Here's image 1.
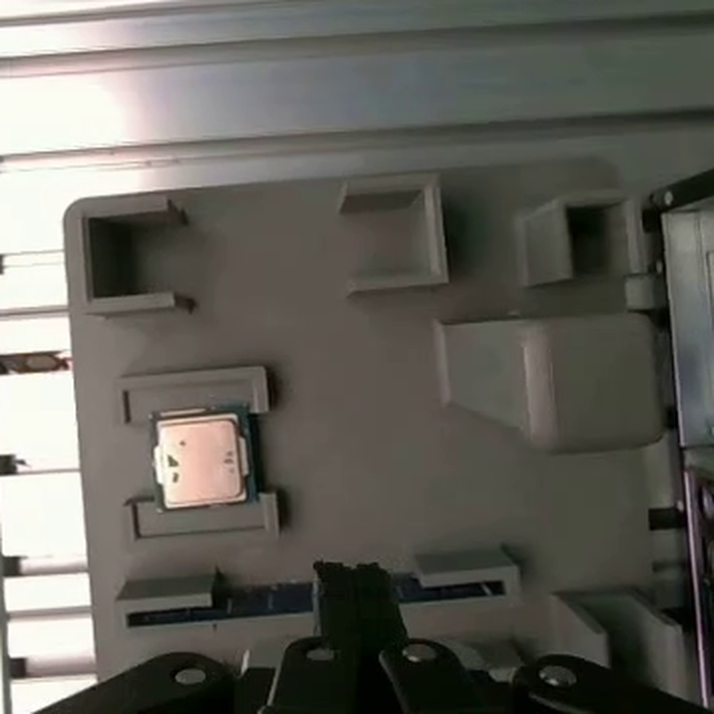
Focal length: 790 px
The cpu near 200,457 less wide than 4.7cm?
yes

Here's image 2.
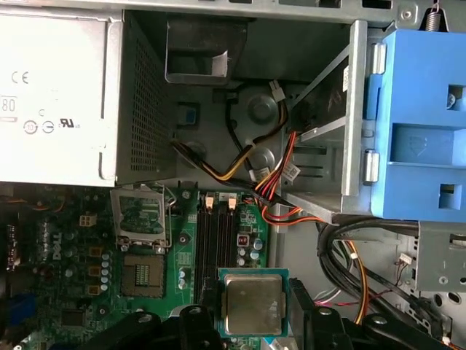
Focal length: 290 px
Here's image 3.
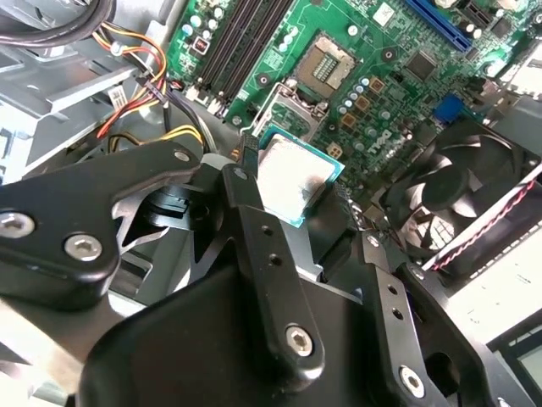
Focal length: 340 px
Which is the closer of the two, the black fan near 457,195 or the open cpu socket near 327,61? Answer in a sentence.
The black fan is closer.

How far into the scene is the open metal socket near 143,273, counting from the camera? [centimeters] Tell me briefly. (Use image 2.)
27.6cm, roughly.

